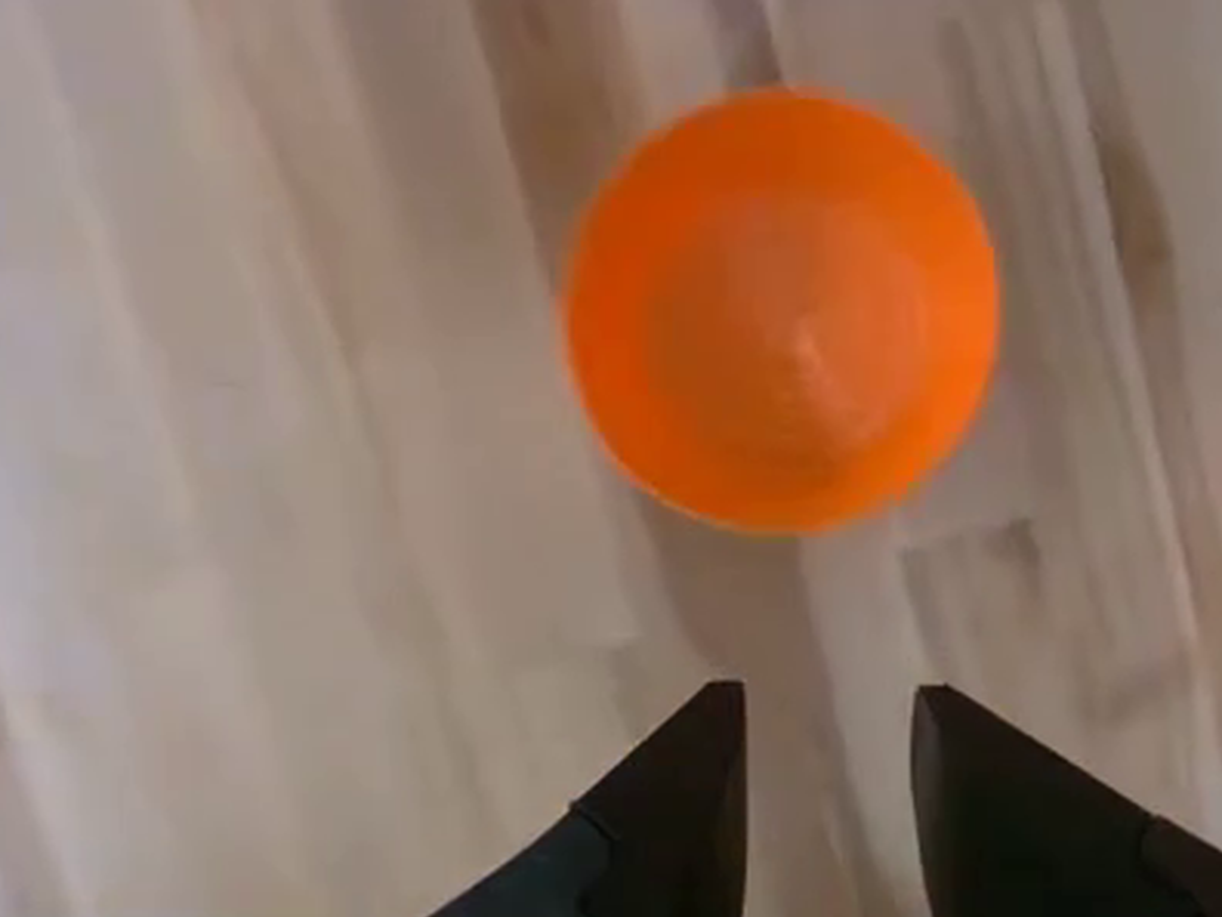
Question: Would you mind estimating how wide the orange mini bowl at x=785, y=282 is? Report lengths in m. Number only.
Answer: 0.12

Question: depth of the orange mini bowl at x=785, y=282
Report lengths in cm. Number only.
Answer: 31

